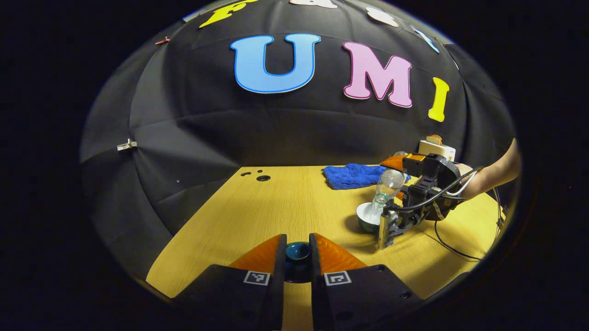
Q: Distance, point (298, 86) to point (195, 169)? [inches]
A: About 23.3 in.
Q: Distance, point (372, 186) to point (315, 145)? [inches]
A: About 11.7 in.
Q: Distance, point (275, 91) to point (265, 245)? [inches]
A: About 20.6 in.
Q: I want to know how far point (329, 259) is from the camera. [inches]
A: About 3.5 in.
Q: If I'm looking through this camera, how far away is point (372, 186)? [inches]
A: About 19.1 in.
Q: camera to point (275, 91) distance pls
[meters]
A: About 0.459 m.
